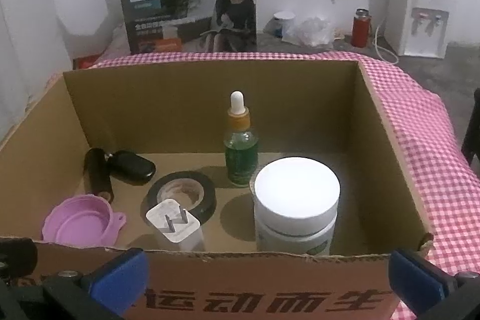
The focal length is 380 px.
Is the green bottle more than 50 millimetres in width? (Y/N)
N
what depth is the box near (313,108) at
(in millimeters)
approximately 359 millimetres
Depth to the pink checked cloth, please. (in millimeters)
approximately 303 millimetres
